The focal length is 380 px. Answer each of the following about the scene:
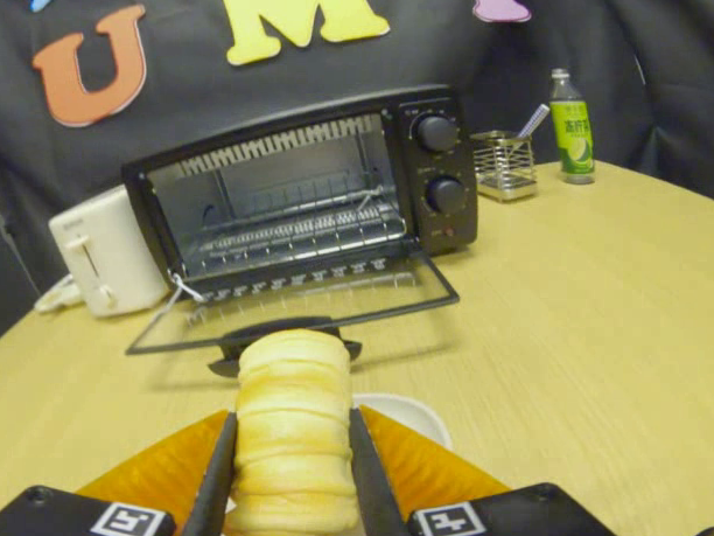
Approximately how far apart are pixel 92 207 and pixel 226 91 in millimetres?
449

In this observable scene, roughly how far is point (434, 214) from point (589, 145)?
0.361 m

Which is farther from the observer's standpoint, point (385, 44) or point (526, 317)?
point (385, 44)

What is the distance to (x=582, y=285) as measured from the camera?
28.4 centimetres

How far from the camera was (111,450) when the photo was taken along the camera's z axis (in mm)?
194

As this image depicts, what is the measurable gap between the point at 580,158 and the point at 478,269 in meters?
0.334

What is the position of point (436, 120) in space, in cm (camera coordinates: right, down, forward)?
(7.3, -14.4, 30.4)

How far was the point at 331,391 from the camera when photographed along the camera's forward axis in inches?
5.32

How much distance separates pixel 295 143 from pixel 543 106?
346mm

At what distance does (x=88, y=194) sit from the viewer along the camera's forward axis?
0.677 meters

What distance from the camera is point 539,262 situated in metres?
0.336

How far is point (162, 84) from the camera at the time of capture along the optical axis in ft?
2.062

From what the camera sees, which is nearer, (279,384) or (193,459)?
(193,459)

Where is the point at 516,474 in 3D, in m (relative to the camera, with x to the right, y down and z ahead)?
(0.079, 0.108, 0.143)

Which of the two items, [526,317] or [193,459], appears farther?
[526,317]

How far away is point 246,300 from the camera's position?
1.255ft

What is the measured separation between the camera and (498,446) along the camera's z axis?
0.163 metres

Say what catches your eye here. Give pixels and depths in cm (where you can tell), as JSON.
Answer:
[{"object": "light wooden table", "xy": [624, 332]}, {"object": "white plate", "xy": [410, 416]}, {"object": "green-labelled bottle", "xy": [572, 143], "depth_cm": 48.8}, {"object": "white toaster", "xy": [105, 250], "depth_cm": 36.4}, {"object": "wire holder", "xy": [504, 164]}]
